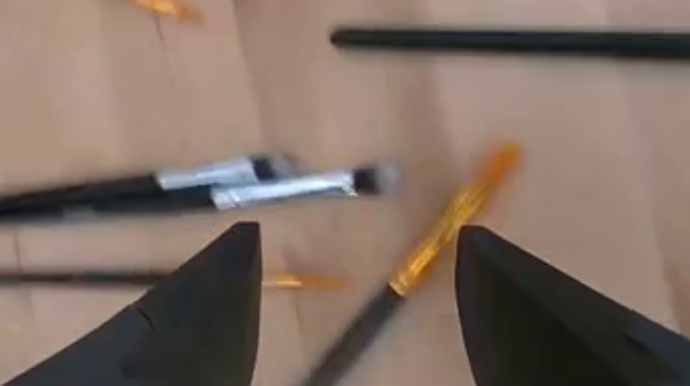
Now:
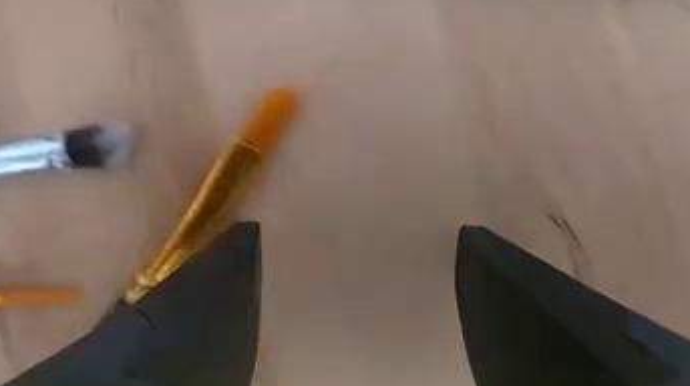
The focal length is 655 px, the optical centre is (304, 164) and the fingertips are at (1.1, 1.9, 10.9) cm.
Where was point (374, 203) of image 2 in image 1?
[575, 228]
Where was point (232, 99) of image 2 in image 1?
[471, 150]
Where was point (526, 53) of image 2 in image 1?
out of view
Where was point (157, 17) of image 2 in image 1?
[419, 92]
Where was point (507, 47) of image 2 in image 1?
[679, 116]
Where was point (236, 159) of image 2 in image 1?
[473, 193]
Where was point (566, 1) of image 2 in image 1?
out of view
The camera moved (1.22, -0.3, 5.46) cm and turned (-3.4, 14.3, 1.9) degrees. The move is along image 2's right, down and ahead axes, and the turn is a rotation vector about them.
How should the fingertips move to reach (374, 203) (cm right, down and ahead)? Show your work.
Match in image 1: (575, 228)
Lens distortion: small
With the camera's turn undone = (575, 228) rotated by (3.4, -14.3, -1.9) degrees = (399, 180)
Disparity in x = 399 - 374 = 25 px
Pixels from centre = 399 - 304 = 95 px
Depth = (focal length * move right - pixels from centre * move ahead) / disparity = (655 * 1.22 - 95 * 5.46) / 25 = (799.1 - 518.7) / 25 = 280.4 / 25 = 11.2 cm
Right of the camera = (x - centre x) * depth / focal length = (374 - 304) * 11.2 / 655 = 1.2 cm
Down from the camera = (y - centre y) * depth / focal length = (203 - 164) * 11.2 / 655 = 0.7 cm
Offset = (right, down, depth) - fingertips = (1.2, 0.7, 11.2) - (1.1, 1.9, 10.9) = (0.1, -1.2, 0.3) cm
Between the fingers? maybe
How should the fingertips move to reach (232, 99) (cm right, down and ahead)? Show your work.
Match in image 1: (471, 150)
Lens distortion: small
With the camera's turn undone = (471, 150) rotated by (3.4, -14.3, -1.9) degrees = (303, 109)
Disparity in x = 303 - 232 = 71 px
Pixels from centre = 303 - 304 = -1 px
Depth = (focal length * move right - pixels from centre * move ahead) / disparity = (655 * 1.22 - (-1) * 5.46) / 71 = (799.1 - (-5.46)) / 71 = 804.56 / 71 = 11.3 cm
Right of the camera = (x - centre x) * depth / focal length = (232 - 304) * 11.3 / 655 = -1.2 cm
Down from the camera = (y - centre y) * depth / focal length = (99 - 164) * 11.3 / 655 = -1.1 cm
Offset = (right, down, depth) - fingertips = (-1.2, -1.1, 11.3) - (1.1, 1.9, 10.9) = (-2.3, -3.0, 0.4) cm
Between the fingers? no
